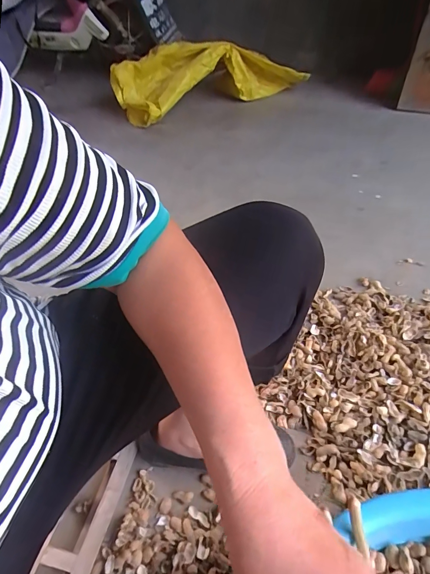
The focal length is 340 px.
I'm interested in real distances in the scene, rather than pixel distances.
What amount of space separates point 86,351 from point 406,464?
1.674ft

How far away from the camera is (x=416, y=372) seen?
0.61m

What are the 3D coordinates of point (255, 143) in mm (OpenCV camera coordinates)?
(159, -563, 1336)

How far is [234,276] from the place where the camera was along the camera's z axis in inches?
13.56

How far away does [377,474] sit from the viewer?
20.80 inches

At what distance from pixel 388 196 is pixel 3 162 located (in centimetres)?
107.1

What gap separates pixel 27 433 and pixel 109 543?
16.62 inches

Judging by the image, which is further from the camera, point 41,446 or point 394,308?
point 394,308

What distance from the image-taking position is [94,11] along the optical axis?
5.485ft

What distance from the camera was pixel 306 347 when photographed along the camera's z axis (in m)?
0.69

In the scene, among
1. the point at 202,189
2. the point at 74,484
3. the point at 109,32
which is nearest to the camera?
the point at 74,484

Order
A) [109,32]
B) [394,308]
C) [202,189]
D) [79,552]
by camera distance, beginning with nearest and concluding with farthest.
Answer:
[79,552] → [394,308] → [202,189] → [109,32]

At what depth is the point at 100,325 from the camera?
340 millimetres

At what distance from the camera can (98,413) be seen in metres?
0.34

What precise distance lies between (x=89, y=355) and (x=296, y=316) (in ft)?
0.69

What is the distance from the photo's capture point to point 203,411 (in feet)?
0.71

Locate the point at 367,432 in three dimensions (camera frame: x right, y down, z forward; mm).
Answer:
(252, 241, 562)

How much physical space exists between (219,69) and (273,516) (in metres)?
1.85

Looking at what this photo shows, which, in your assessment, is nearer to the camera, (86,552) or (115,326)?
(115,326)

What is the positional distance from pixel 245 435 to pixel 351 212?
907 millimetres

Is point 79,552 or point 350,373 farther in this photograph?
point 350,373

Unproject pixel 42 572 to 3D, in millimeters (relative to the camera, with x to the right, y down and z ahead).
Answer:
(-255, 423, 503)

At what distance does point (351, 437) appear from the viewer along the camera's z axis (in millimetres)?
562
